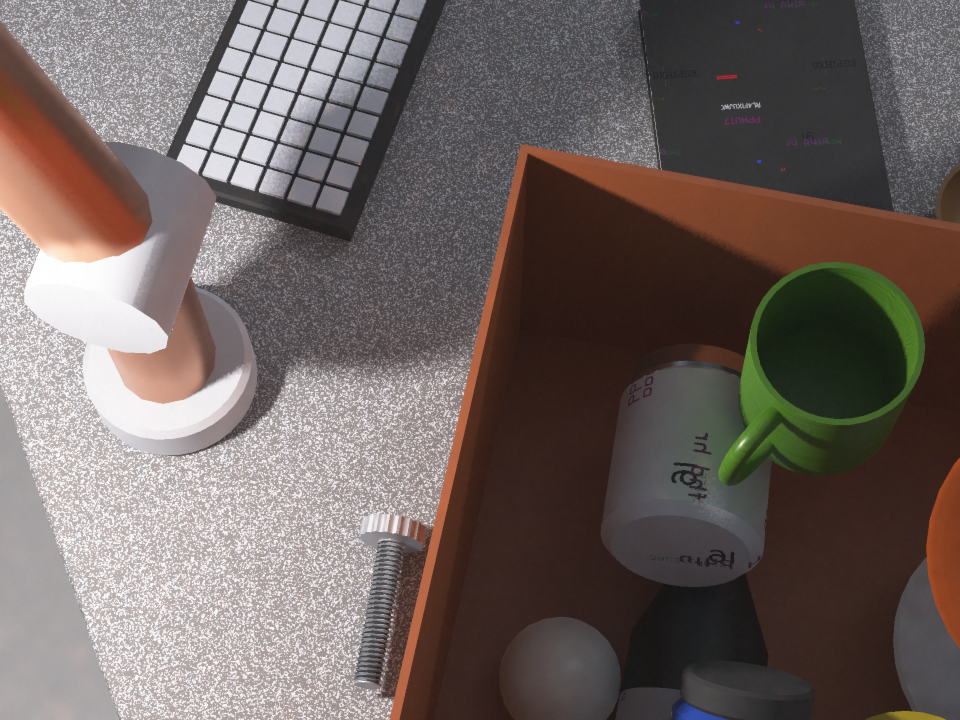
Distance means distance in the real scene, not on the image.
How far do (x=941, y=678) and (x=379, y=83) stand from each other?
504 mm

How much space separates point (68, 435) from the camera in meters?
1.077

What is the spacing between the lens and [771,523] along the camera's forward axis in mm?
1052

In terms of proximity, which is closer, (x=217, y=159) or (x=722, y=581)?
(x=722, y=581)

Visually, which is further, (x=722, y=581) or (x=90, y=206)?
(x=722, y=581)

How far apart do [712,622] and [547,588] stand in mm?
120

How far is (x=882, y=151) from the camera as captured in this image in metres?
1.139

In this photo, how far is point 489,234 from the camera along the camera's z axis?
1.130m

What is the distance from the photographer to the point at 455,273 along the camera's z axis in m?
1.120

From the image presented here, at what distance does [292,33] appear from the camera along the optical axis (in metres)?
1.173

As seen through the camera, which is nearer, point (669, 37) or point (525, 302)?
point (525, 302)

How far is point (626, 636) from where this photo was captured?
3.364 feet

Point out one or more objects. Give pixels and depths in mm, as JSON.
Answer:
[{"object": "jar", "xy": [679, 470], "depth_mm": 913}, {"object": "ball", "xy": [560, 672], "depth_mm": 950}]

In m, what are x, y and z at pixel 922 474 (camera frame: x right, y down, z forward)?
(0.263, 0.068, 1.064)

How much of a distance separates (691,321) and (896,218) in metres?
0.181

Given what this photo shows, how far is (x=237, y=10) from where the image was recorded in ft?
3.870

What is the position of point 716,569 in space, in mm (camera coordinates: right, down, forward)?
(124, 110, 942)

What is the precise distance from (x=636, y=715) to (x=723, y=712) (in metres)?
0.109
